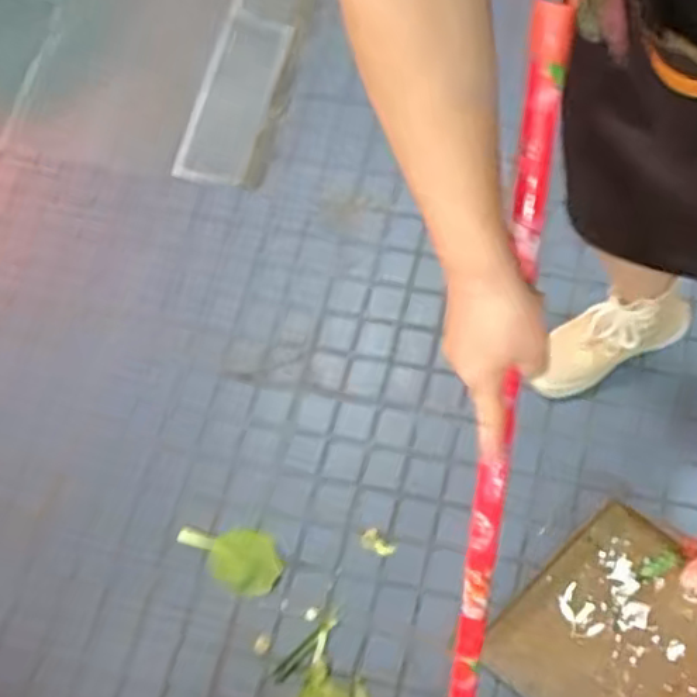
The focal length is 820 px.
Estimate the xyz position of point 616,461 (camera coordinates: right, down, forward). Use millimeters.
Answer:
(385, 161, 1124)

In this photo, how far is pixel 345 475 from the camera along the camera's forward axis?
48.10 inches

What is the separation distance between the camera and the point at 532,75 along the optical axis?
18.49 inches

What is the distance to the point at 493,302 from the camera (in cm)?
48.1

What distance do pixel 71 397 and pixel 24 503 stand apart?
0.165m

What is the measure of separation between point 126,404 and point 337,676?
52.4 cm

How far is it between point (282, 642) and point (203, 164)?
77.8cm

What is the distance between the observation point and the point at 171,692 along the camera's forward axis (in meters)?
1.176

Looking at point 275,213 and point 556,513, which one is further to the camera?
point 275,213

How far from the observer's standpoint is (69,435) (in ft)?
4.457

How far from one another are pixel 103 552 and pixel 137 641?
5.44 inches

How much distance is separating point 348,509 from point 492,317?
75.8 centimetres

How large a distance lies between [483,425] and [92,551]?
87.5 cm

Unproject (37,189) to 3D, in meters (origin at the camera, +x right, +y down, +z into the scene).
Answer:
(-0.508, -0.273, 1.542)

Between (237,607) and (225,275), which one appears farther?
(225,275)

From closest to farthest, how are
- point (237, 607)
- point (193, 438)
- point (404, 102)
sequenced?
1. point (404, 102)
2. point (237, 607)
3. point (193, 438)

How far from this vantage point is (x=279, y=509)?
1.226 m

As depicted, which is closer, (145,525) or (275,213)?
(145,525)

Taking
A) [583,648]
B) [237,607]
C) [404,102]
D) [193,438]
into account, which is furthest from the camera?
[193,438]

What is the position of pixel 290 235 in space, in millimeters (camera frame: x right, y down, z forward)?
(-81, -183, 1377)

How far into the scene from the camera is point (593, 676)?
3.404 feet

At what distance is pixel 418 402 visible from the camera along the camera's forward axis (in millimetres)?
1228

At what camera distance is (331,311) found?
4.352ft
